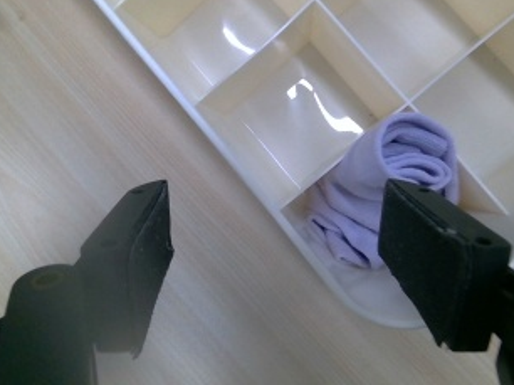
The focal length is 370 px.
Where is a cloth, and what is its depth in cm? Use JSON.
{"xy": [405, 152], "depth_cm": 13.4}
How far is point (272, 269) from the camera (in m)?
0.201
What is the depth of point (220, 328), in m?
0.207
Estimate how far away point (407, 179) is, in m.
0.131
